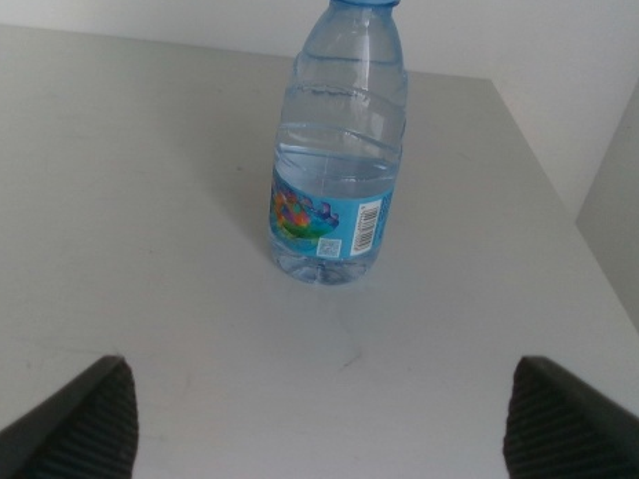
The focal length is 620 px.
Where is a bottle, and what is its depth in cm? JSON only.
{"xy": [343, 109], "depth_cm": 28.5}
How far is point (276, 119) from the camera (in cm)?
50.2
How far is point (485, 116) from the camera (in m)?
0.547
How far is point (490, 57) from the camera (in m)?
0.597
